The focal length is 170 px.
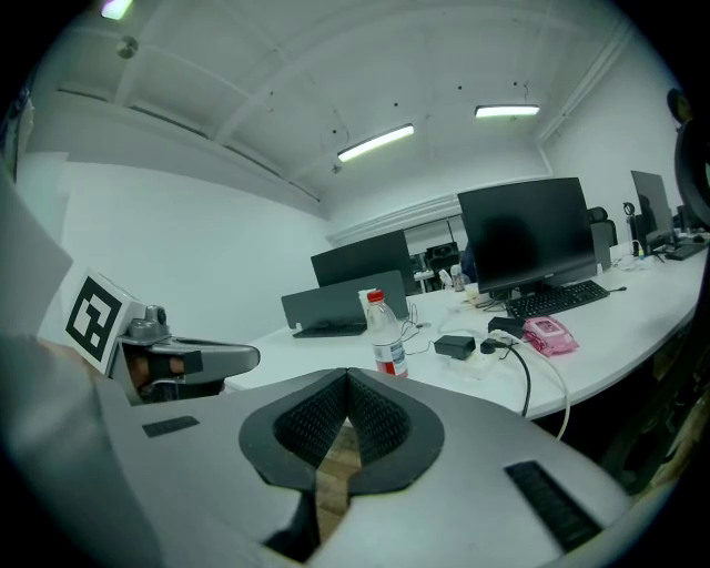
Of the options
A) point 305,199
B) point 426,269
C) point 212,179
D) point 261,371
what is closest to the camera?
point 261,371

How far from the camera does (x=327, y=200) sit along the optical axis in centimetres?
364.0

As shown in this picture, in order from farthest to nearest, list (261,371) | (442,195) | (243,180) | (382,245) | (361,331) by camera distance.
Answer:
(442,195) → (243,180) → (382,245) → (361,331) → (261,371)

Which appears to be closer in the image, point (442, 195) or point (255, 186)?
point (255, 186)

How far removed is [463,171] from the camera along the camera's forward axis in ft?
8.299

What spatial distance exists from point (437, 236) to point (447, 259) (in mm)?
1033

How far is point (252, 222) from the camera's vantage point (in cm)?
194.1

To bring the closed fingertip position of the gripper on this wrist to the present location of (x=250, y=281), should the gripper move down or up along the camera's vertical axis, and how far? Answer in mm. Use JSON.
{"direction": "up", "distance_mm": 121}

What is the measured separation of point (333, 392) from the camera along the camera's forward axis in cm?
9.1

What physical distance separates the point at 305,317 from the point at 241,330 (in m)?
1.047

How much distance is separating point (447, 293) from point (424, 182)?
2880 mm

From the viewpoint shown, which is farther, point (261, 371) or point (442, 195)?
point (442, 195)

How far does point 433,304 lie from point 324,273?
708 mm

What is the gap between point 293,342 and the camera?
2.885ft

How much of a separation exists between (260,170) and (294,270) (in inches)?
67.36

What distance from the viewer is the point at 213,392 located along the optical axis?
0.134m

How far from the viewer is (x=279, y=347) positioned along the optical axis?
2.727 ft

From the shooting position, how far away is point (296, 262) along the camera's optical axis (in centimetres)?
250.7

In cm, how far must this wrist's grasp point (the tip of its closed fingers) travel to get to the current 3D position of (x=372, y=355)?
48.8

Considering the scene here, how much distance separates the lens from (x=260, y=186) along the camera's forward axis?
7.024ft

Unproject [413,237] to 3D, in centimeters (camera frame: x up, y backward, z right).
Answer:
(109.4, -352.1, 136.5)

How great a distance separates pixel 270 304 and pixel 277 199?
173.3 centimetres

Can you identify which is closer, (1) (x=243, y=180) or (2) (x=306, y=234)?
(1) (x=243, y=180)

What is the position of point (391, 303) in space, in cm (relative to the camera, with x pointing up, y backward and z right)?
(-8.2, -82.3, 19.6)

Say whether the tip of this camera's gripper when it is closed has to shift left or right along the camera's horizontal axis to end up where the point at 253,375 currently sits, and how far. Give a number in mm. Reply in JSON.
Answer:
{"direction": "left", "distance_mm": 369}

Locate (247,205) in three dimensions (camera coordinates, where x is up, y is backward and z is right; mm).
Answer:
(1094, -1912, -1397)

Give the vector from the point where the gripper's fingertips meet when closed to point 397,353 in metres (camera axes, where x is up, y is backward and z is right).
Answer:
(-0.080, -0.210, 0.099)
